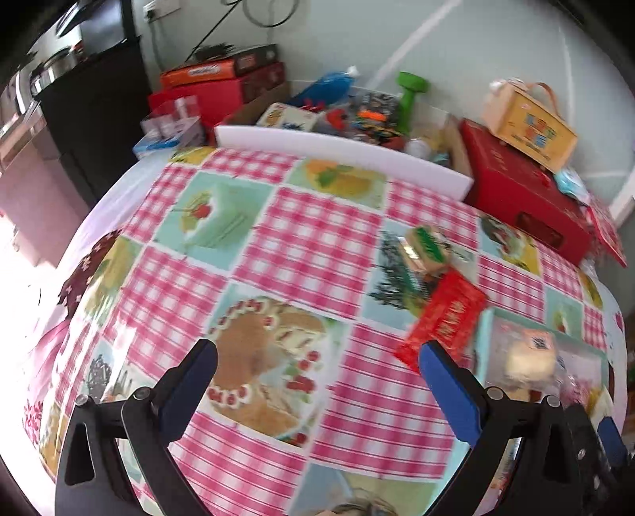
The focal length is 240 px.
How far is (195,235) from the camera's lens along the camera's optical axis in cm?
25.0

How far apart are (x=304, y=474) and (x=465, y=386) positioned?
15.4cm

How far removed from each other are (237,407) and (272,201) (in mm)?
215

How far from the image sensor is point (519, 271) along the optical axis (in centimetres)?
23.6

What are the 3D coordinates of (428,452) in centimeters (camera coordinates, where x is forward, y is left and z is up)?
(15.1, -9.6, -15.4)

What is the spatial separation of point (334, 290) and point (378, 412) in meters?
0.118

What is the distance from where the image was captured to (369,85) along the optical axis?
1.485 ft

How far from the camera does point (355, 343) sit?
0.665 ft

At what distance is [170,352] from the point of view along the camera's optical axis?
188 millimetres

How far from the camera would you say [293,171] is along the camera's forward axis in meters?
0.287

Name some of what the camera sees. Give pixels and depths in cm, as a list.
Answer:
- tray (482,337): 18.5 cm
- red packet (445,318): 20.5 cm

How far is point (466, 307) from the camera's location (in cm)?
20.8

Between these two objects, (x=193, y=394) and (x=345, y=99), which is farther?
(x=345, y=99)

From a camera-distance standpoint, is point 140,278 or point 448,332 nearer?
point 448,332

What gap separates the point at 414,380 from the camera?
186 mm

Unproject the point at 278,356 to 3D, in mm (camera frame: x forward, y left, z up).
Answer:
(195, 32, -70)

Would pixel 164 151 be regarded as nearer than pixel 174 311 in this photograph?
No

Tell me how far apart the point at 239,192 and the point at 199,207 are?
0.053 m
